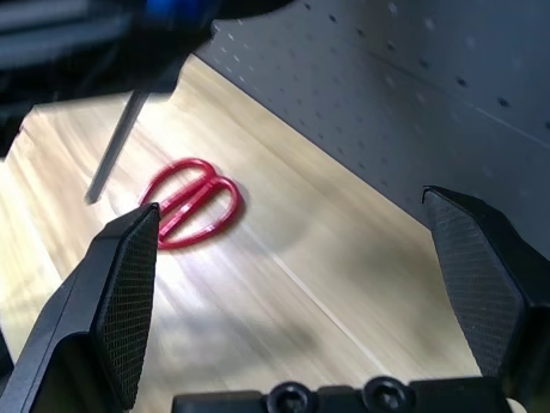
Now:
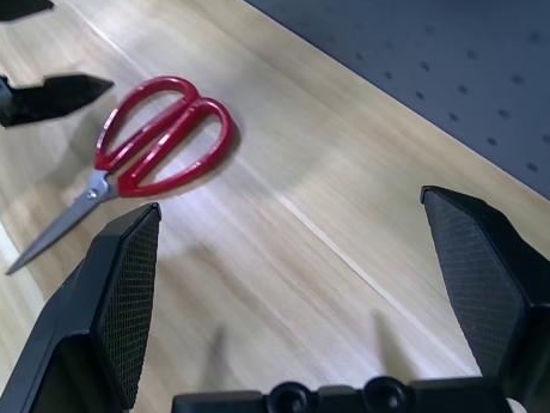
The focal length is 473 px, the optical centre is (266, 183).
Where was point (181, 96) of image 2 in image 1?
[202, 174]
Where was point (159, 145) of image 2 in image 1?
[182, 211]
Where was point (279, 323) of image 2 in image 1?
[265, 353]
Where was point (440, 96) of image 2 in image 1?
[398, 183]
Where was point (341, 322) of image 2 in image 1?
[313, 354]
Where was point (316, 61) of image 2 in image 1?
[309, 152]
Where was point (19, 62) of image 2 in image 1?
[77, 141]
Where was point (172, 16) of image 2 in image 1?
[200, 111]
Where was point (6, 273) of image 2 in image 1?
hidden
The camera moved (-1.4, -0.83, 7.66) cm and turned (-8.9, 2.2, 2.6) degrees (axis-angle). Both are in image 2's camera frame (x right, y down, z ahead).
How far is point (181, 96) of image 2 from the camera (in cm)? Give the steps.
In image 1: (202, 174)
Lens distortion: small
Corrected for the turn = (202, 174) rotated by (8.9, -2.2, -2.6) degrees = (180, 103)
Parallax in y = 103 − 96 = 7 px, too small to triangulate
Depth by eye ≈ 30.4 cm
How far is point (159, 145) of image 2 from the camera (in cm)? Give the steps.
In image 1: (182, 211)
Lens distortion: small
Corrected for the turn = (182, 211) rotated by (8.9, -2.2, -2.6) degrees = (163, 142)
Parallax in x = 163 − 159 = 4 px, too small to triangulate
Depth by eye ≈ 27.9 cm
